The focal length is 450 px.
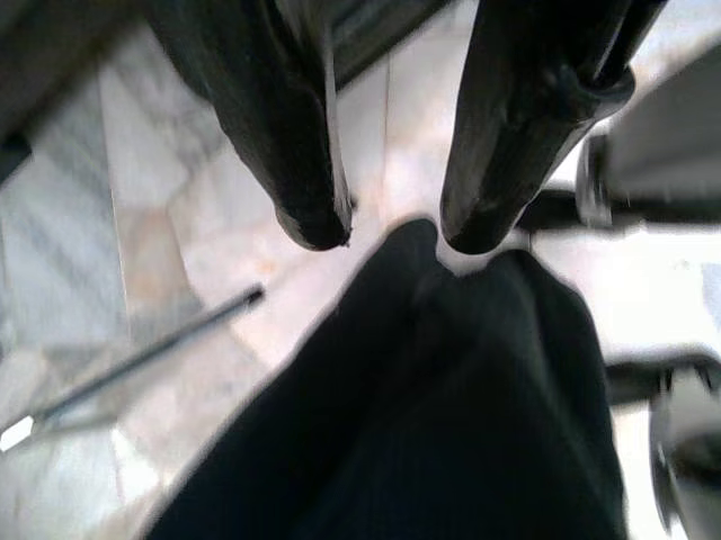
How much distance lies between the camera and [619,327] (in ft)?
2.003

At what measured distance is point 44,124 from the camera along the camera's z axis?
0.799 metres

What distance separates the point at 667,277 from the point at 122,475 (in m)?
0.959

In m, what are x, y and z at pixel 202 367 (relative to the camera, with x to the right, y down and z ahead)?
(-0.276, 0.164, 0.776)

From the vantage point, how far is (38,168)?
80.7 cm

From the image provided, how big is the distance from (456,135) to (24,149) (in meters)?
0.977

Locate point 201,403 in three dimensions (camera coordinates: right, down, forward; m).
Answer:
(-0.280, 0.228, 0.780)

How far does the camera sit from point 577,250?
0.622 metres

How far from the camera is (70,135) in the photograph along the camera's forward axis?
0.790 m

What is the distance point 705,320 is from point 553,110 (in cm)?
69.6

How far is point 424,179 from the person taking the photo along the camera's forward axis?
68.1 cm

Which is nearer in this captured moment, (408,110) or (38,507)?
(408,110)

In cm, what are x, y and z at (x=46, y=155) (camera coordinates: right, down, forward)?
(-56.9, -21.3, 80.2)

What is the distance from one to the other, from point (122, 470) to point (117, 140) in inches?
23.70

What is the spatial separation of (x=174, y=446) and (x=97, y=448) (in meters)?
0.163

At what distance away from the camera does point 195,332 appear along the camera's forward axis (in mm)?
648

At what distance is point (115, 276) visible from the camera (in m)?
0.791

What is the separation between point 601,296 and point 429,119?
0.355 m

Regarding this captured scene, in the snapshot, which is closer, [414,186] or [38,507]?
[414,186]

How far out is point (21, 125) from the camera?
0.788m
